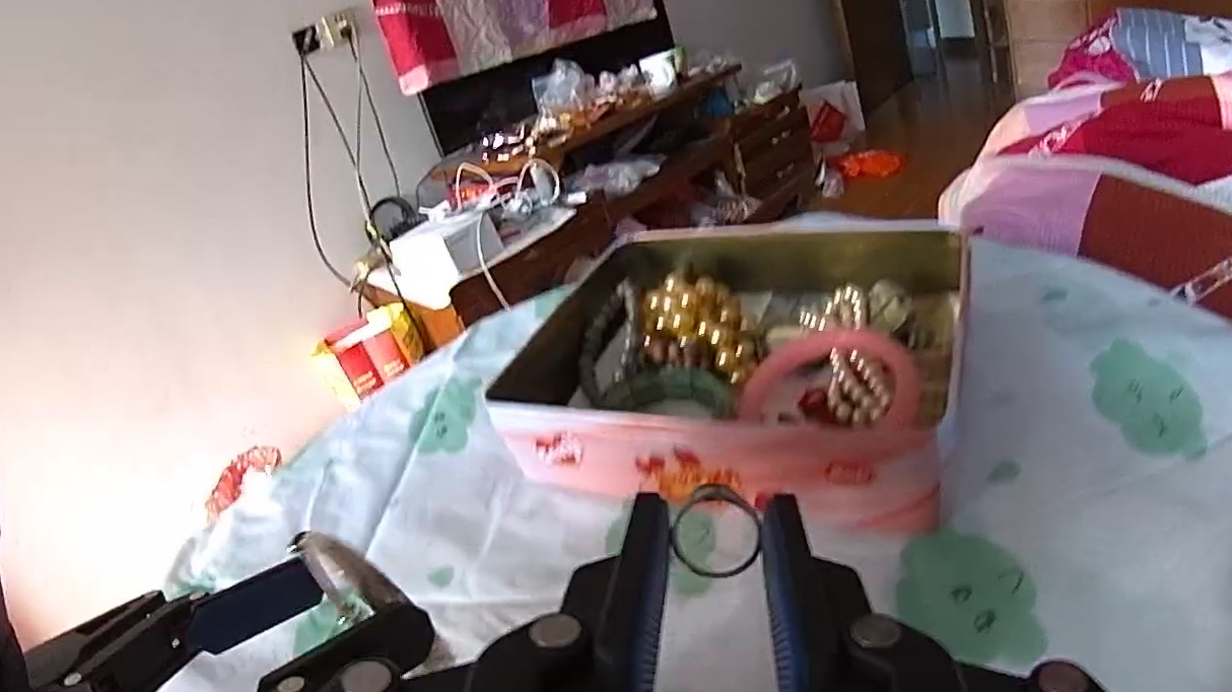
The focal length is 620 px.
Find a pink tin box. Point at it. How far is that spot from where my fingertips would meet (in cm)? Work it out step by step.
Where the fingertips would meet: pixel (711, 527), depth ≈ 12.9 cm
Pink tin box: pixel (846, 476), depth ≈ 20.6 cm
Forward = object depth - fingertip depth = 20.6 - 12.9 = 7.7 cm
Right of the fingertips ≈ 4.7 cm
Down from the fingertips ≈ 0.4 cm
Distance = sqrt(forward^2 + right^2 + down^2) = sqrt(7.7^2 + 4.7^2 + 0.4^2) = 9.0 cm
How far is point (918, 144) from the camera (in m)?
2.504
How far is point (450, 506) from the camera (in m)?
0.280
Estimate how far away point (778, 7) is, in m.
2.478
